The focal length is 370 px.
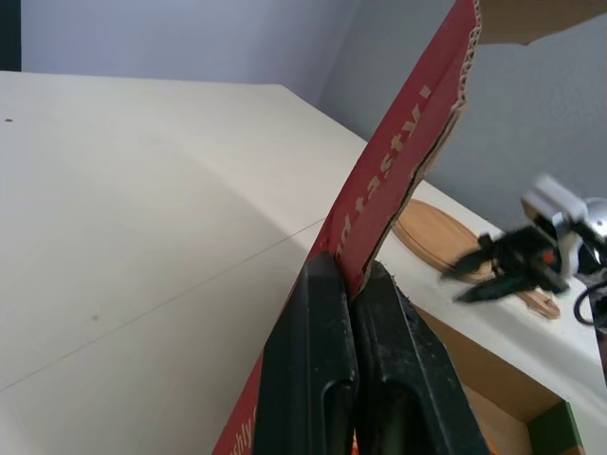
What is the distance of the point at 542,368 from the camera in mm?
425

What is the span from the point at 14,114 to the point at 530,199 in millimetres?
537

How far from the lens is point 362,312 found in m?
0.066

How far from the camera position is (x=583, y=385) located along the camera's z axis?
433mm

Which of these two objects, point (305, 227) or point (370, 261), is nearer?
point (370, 261)

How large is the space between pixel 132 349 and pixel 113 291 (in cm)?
5.2

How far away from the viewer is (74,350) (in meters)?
0.232

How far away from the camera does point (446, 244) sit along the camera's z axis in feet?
1.873

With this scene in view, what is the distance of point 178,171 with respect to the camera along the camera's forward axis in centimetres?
44.2

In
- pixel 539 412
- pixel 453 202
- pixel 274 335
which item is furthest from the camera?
pixel 453 202

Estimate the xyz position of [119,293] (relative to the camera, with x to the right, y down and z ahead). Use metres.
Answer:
(-0.140, 0.049, 0.277)

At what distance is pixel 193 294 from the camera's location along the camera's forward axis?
306 millimetres

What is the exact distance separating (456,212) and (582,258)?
406 millimetres

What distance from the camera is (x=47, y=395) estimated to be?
0.207m

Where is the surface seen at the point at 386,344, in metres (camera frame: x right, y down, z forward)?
(0.013, 0.019, 0.061)

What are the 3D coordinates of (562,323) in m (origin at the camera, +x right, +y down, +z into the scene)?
(0.375, 0.140, 0.535)

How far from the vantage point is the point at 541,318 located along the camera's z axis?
0.519m

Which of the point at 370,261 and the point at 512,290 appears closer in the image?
the point at 370,261

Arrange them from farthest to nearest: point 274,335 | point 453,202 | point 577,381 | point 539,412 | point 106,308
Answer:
point 453,202
point 577,381
point 539,412
point 106,308
point 274,335

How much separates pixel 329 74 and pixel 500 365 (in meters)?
0.882

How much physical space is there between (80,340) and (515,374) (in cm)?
35.4

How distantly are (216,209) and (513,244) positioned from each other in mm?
310

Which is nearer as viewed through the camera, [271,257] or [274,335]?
[274,335]
